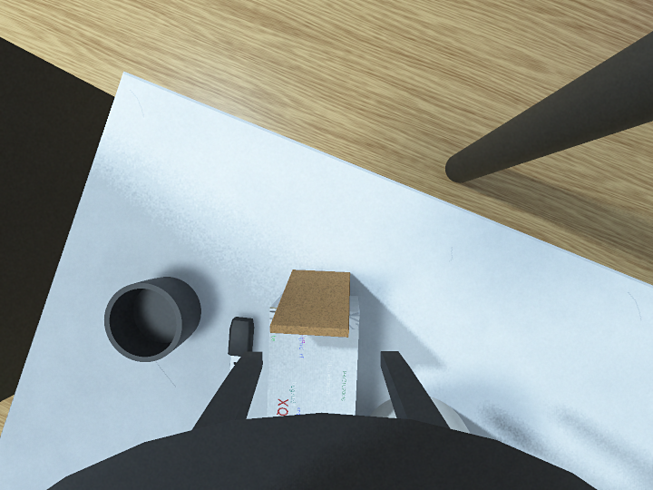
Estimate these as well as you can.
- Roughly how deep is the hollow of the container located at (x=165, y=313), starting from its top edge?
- ~1 inch.
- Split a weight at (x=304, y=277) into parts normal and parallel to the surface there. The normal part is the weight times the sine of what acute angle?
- ~16°.
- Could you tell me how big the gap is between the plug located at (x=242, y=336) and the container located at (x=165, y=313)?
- ~1 inch.
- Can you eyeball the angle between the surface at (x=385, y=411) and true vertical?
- ~2°.
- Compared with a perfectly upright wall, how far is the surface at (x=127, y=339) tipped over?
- ~1°.
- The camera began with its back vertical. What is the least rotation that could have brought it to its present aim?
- ~84°.
